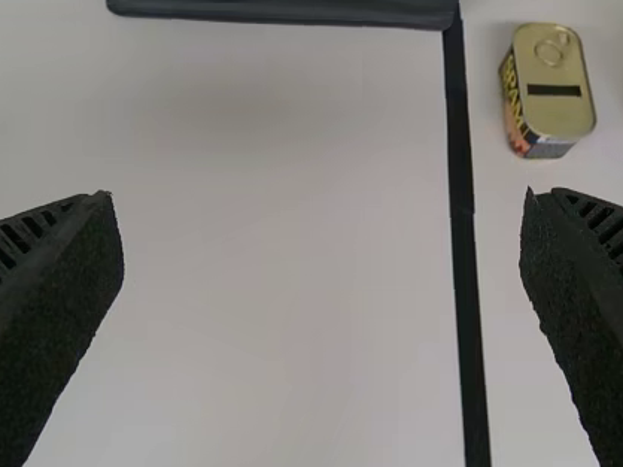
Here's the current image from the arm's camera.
[request] How wide should I open the fingers to get around the gold tin at pixel x=546, y=88? Answer in mm.
[reply] About 64 mm
[request] How far off is the gold tin at pixel x=546, y=88 from the black strip at pixel x=453, y=39? Answer in mm.
[reply] About 104 mm
[request] Out of the black strip at pixel x=453, y=39 and the gold tin at pixel x=546, y=88, which one is the farther away?
[reply] The black strip
[request] What is the length of the gold tin at pixel x=546, y=88 at its widest or tallest, whichever is longer? Answer in mm.
[reply] About 106 mm
